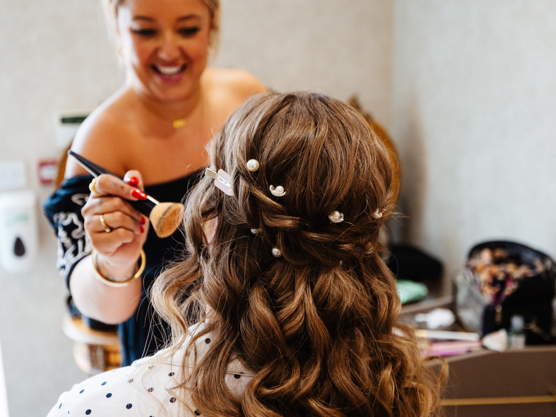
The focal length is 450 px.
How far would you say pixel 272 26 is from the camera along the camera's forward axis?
192 centimetres

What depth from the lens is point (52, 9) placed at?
1723 millimetres

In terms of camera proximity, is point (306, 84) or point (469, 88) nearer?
point (469, 88)

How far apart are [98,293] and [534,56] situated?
1.22 meters

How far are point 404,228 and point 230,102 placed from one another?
1244mm

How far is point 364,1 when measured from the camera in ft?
6.47

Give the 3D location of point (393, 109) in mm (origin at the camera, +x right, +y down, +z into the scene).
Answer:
(548, -470, 2106)

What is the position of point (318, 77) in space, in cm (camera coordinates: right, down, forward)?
(18, -59, 201)

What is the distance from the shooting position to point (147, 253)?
1054 millimetres

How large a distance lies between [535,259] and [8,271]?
1.91 metres

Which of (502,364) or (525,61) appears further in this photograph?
(525,61)

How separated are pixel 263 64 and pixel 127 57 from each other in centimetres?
109

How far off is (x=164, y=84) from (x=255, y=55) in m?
1.06

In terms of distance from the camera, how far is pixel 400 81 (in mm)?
2007

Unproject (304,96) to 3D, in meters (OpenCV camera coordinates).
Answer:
(0.04, -0.15, 0.61)

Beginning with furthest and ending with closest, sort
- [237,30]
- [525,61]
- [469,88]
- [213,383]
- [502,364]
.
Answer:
[237,30] → [469,88] → [525,61] → [502,364] → [213,383]

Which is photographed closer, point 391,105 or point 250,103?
point 250,103

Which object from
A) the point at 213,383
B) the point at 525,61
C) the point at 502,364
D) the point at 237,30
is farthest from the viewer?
the point at 237,30

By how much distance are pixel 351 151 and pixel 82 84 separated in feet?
5.18

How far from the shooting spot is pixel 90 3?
1.76 metres

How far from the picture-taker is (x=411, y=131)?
196 cm

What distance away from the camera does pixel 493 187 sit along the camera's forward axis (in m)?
1.41

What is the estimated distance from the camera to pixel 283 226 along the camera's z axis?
0.55m
